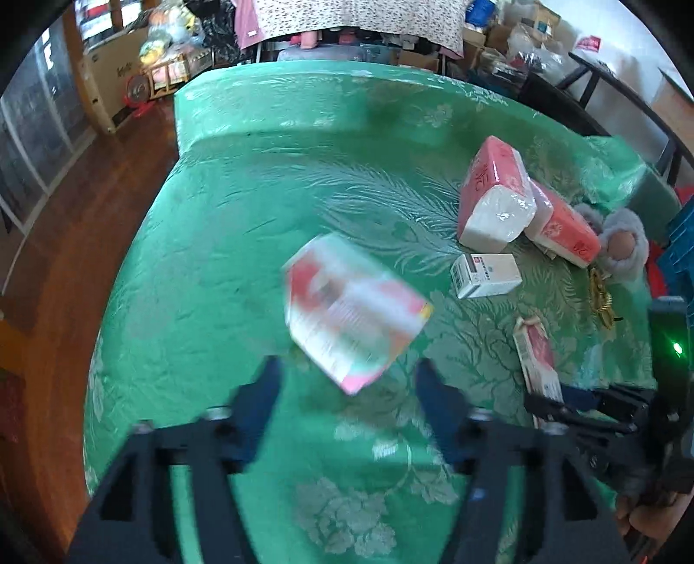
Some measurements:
i need the depth for the spot at column 239, row 191
Answer: about 0.283 meters
Can you estimate how far the spot at column 453, row 398 is from the spot at column 391, row 115?
Answer: about 0.408 meters
What distance separates the spot at column 372, row 508 from the camera?
Answer: about 0.146 meters
